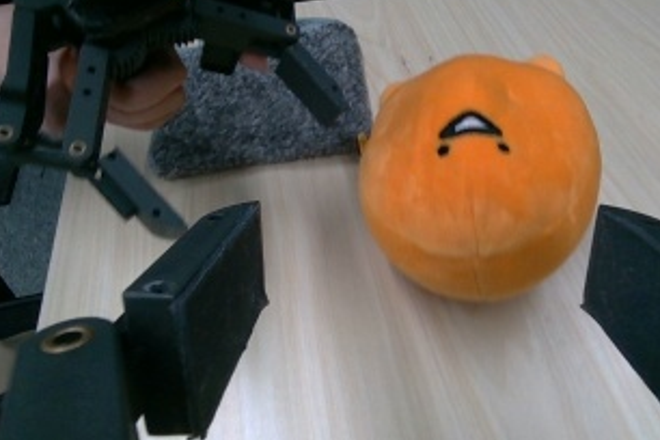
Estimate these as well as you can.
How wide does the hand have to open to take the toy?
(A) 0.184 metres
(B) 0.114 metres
B
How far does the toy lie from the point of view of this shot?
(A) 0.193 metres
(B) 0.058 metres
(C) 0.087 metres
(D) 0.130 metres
A
